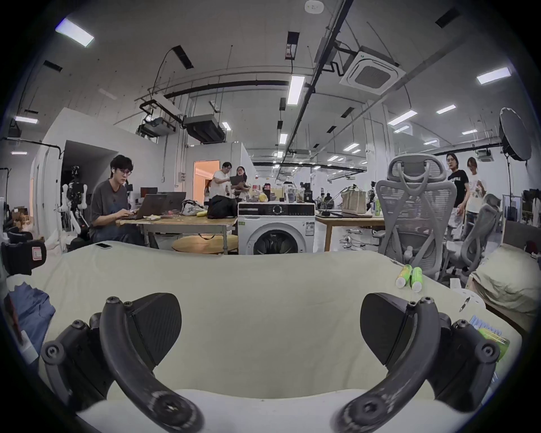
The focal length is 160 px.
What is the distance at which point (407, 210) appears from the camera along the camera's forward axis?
26.31 inches

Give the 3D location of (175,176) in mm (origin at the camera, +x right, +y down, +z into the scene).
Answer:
(-3517, -1506, 5162)

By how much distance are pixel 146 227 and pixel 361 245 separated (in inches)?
133.49

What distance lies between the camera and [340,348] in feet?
0.790

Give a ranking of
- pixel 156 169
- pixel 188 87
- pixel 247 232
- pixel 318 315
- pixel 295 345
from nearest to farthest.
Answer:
pixel 295 345, pixel 318 315, pixel 247 232, pixel 188 87, pixel 156 169

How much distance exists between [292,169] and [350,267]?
299.54 inches

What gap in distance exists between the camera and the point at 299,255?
2.823 ft

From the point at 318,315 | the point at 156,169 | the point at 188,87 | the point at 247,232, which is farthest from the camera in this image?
the point at 156,169

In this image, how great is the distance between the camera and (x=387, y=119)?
474.3 centimetres

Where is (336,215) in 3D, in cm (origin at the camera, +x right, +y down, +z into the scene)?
(53.7, -0.7, 123.3)

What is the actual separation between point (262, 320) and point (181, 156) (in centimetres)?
660.4

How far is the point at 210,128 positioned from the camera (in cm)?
453.2

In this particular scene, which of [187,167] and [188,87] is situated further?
[187,167]

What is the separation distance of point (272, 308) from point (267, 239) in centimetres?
82.4

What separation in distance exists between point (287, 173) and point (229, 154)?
3.146 meters

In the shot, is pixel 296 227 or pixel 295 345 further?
pixel 296 227

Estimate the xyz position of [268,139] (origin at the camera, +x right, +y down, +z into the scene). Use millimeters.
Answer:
(-109, -3975, 7643)

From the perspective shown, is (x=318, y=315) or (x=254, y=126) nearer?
(x=318, y=315)

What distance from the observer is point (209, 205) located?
1143mm

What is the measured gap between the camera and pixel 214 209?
3.580ft

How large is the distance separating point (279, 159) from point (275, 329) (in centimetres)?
840.0

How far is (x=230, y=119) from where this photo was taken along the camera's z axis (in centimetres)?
682.2

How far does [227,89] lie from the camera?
4685 millimetres
